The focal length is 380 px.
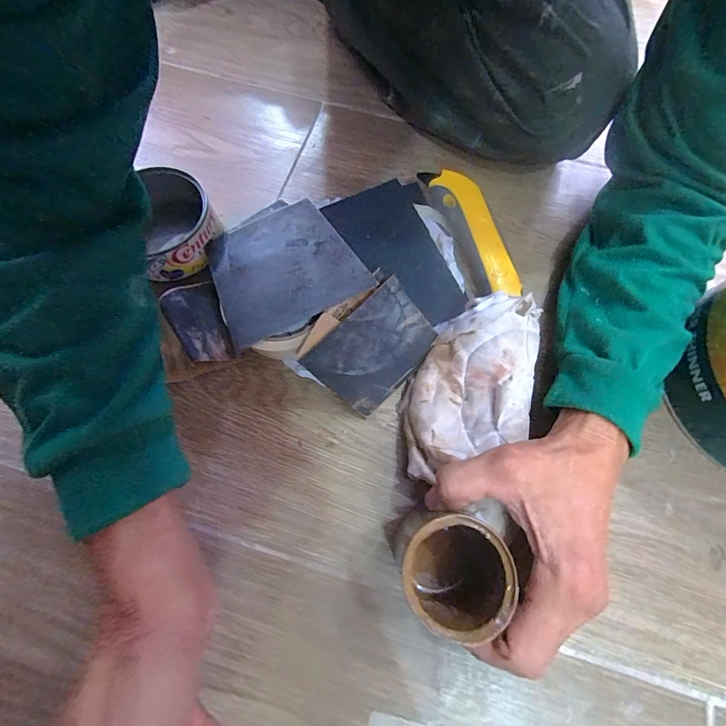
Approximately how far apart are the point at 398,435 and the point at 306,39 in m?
0.44

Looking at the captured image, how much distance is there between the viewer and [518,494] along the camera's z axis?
7.92 inches

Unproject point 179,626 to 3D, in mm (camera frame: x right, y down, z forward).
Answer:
(-84, 121, 184)

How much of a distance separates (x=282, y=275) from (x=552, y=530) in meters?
0.24

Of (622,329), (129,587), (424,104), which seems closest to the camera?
(129,587)

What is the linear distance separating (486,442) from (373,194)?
0.23m

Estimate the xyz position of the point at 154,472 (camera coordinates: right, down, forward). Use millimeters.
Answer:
(-108, 57, 206)

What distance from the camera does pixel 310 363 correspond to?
25.8 centimetres

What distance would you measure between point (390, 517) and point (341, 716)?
0.381 ft

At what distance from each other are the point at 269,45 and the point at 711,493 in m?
0.59

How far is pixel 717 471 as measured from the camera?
275mm

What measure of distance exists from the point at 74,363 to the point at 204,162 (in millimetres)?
253

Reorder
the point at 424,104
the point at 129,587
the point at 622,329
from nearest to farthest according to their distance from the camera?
the point at 129,587 → the point at 622,329 → the point at 424,104

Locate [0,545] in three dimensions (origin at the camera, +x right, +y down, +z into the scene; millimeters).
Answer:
(-240, 120, 268)

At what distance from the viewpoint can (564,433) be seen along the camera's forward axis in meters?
0.23

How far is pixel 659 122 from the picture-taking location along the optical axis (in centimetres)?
24.5

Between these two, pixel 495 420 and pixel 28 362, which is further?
pixel 495 420

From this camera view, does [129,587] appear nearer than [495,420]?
Yes

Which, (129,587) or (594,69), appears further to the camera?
(594,69)

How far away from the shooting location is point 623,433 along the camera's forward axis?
22.7cm

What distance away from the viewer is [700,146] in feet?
0.77

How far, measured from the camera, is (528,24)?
0.835 feet

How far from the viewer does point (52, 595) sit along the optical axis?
0.26 m
